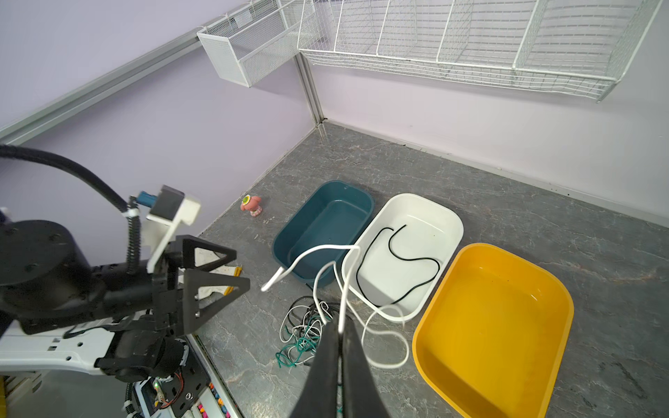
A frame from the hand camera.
what is distance of the point at (356,208) to the camera
In centimeters, please.
Estimated at 61.7cm.
is the point at (375,156) closer than 140cm to the camera
(Y/N)
Y.
Please estimate how far the point at (394,238) lies from the point at (162,318). In centimeters, please.
About 43.3cm, straight-line.
Depth estimate for the point at (264,320), please. In centimeters, please.
That's 50.3cm.
distance from camera to the point at (402,43), in centimeters?
55.6cm from the camera.
What is the true 3D distance from the point at (402,43) to the point at (375,156), in centimeters?
I'd say 28.5cm.
